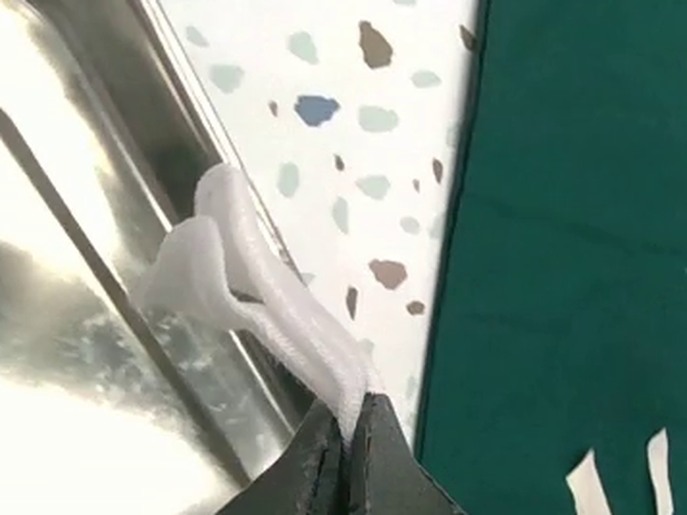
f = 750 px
camera-to-spot at pixel (85,264) distance (mm):
223
the spot at pixel (64,202) depth (mm):
217
the spot at pixel (58,364) distance from the spot at pixel (254,97) (mm):
106
the spot at pixel (114,120) observed depth (mm):
224
lens-to-spot at pixel (108,93) distance (mm):
219
the spot at pixel (254,97) range from camera (mm):
257
the spot at pixel (85,264) / the spot at pixel (108,93) distance (mm):
49
